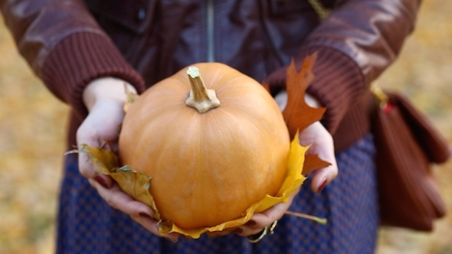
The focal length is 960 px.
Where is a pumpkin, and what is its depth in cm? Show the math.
Position in the image: (206, 144)
Edges: (122, 125), (286, 164)
Size in pixels = √((286 - 122)² + (164 - 125)²) = 169 px
Physical size ≈ 16.0 cm
Depth = focal length × physical size / size in pixels = 960 × 16.0 / 169 = 90.9 cm
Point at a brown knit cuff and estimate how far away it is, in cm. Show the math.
Position in the image: (84, 67)
Edges: (42, 74), (125, 60)
Size in pixels = √((125 - 42)² + (74 - 60)²) = 84 px
Physical size ≈ 9.2 cm
Depth = focal length × physical size / size in pixels = 960 × 9.2 / 84 = 105.1 cm
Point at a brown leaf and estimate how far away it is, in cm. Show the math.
Position in the image: (296, 97)
Edges: (293, 138), (306, 56)
Size in pixels = √((306 - 293)² + (138 - 56)²) = 83 px
Physical size ≈ 8.4 cm
Depth = focal length × physical size / size in pixels = 960 × 8.4 / 83 = 97.2 cm
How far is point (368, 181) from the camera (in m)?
1.174
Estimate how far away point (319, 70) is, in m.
1.032
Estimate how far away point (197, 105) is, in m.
0.917
